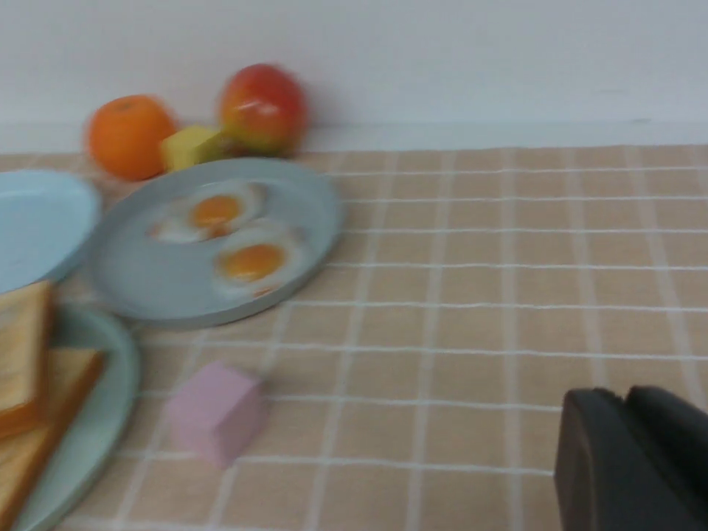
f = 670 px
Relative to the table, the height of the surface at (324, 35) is 82 millimeters.
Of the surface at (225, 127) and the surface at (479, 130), the surface at (225, 127) is higher.
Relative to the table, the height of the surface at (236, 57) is 65 millimeters.
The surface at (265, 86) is 67 millimeters above the table.
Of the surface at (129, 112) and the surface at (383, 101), the surface at (129, 112) is higher.
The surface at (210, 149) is 24 millimeters above the table.
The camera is 295 millimeters above the table.
